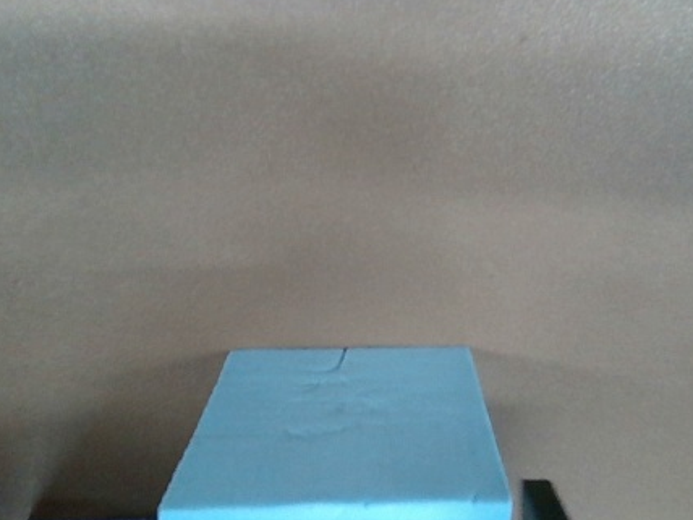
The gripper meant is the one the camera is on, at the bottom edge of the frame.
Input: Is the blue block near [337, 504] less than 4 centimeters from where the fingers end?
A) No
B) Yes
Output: A
